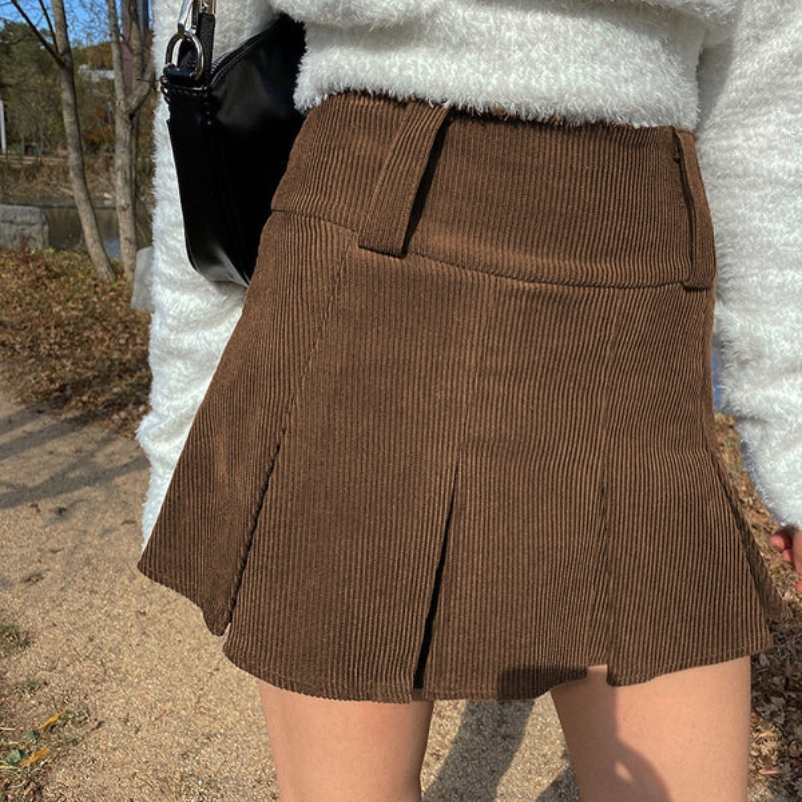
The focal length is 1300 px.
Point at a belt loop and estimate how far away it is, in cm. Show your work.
Pixel: (695, 213)
Opposite edges: (685, 128), (706, 288)
Apparent span = √((706 − 685)² + (288 − 128)²) = 161 px
Physical span ≈ 10.5 cm
Distance from the camera = focal length × physical span ÷ apparent span = 1300 × 10.5 ÷ 161 = 84.8 cm
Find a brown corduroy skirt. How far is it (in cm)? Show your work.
Pixel: (469, 419)
Opposite edges: (405, 697), (533, 124)
Apparent span = √((533 − 405)² + (697 − 124)²) = 587 px
Physical span ≈ 36.6 cm
Distance from the camera = focal length × physical span ÷ apparent span = 1300 × 36.6 ÷ 587 = 81.1 cm
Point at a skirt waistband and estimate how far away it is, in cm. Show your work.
Pixel: (505, 191)
Opposite edges: (293, 159), (710, 223)
Apparent span = √((710 − 293)² + (223 − 159)²) = 422 px
Physical span ≈ 26.3 cm
Distance from the camera = focal length × physical span ÷ apparent span = 1300 × 26.3 ÷ 422 = 81.0 cm
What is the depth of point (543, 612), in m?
0.814
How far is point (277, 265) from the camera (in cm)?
83.0
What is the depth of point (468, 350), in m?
0.792
